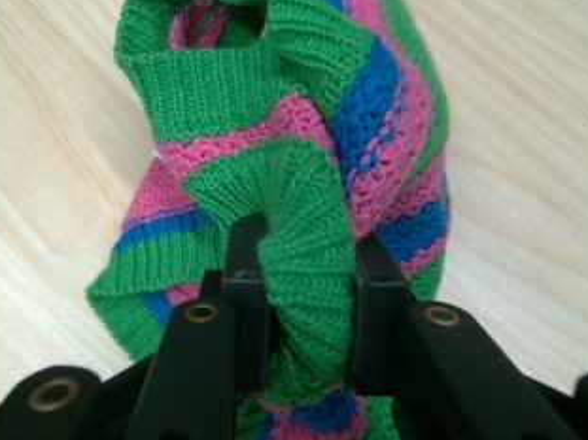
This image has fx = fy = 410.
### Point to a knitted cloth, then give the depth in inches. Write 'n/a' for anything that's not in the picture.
(301, 246), 3.1 in

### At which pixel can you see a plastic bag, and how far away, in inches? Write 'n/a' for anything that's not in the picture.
n/a

